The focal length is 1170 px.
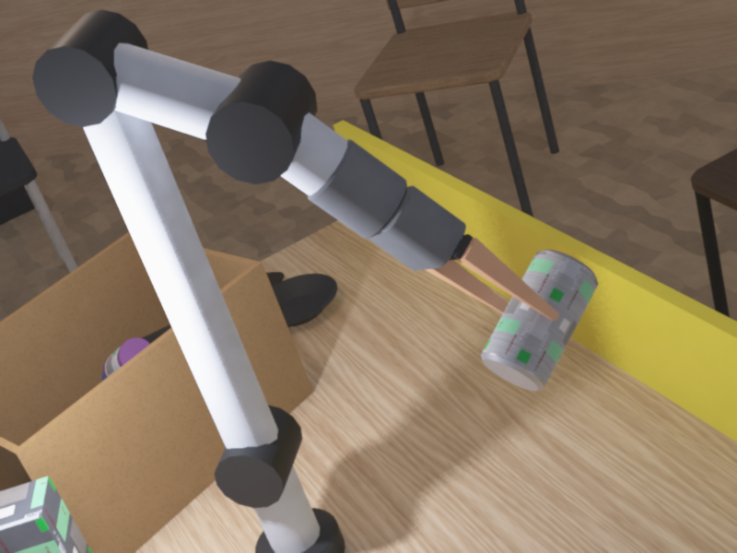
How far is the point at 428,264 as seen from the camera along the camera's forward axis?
105.1 cm

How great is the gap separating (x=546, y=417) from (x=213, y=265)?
499mm

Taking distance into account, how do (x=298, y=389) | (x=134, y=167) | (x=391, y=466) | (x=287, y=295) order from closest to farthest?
(x=134, y=167), (x=391, y=466), (x=298, y=389), (x=287, y=295)

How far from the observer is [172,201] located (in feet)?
3.648

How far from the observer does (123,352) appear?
1526 millimetres

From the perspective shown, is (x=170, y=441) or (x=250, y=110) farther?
(x=170, y=441)

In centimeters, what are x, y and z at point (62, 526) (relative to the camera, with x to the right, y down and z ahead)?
(-34.3, 28.0, 131.5)

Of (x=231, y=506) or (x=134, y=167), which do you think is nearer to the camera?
(x=134, y=167)

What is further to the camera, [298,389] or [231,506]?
[298,389]

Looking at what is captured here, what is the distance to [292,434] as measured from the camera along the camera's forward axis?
1.292 metres

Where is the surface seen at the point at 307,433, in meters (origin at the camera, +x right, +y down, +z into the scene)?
(-0.082, 0.210, 1.571)

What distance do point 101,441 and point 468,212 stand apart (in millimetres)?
611

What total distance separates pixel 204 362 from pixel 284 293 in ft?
2.278

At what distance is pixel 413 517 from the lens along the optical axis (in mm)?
1375

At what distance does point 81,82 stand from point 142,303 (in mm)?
782

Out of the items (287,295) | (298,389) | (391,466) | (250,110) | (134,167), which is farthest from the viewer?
(287,295)

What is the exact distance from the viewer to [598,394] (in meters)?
1.464

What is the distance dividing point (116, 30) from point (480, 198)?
71.1cm

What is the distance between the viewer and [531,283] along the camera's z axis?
109.9 centimetres

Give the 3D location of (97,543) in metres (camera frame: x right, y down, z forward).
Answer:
(-0.329, 0.324, 1.424)

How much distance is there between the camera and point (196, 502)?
151.6cm

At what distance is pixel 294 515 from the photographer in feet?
4.282

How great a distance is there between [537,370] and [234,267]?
0.611m
